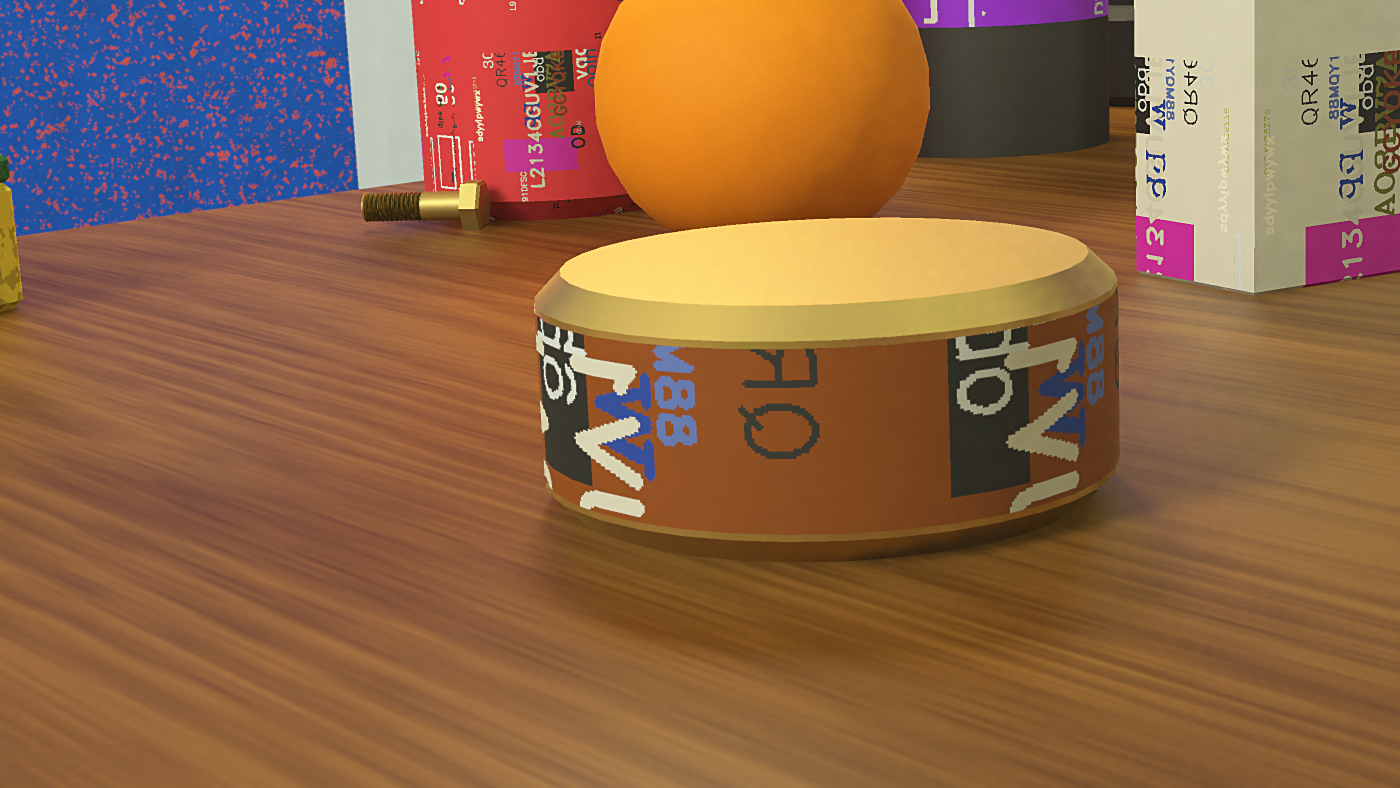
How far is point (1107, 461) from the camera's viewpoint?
13.37 inches

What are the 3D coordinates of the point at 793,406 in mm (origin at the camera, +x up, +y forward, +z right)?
(-2, 313, 12)

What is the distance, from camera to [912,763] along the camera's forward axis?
0.817 feet

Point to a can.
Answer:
(829, 386)

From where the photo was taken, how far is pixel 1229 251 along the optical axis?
0.498 m

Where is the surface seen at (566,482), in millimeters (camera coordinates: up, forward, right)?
(-13, 340, -19)

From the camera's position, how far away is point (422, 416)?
1.381 ft

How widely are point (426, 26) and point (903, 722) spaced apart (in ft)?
1.395

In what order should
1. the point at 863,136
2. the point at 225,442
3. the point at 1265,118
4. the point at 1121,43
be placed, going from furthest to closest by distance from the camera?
the point at 1121,43 → the point at 863,136 → the point at 1265,118 → the point at 225,442

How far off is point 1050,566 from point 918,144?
0.877ft

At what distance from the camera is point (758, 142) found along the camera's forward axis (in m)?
0.542

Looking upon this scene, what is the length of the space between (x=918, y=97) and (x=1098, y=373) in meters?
0.238

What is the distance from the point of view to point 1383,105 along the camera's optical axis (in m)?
0.502

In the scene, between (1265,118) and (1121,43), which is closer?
(1265,118)

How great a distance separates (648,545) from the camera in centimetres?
33.2

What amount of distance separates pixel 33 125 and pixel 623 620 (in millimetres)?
3086

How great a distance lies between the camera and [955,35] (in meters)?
0.733

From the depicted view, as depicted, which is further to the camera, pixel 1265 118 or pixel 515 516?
pixel 1265 118
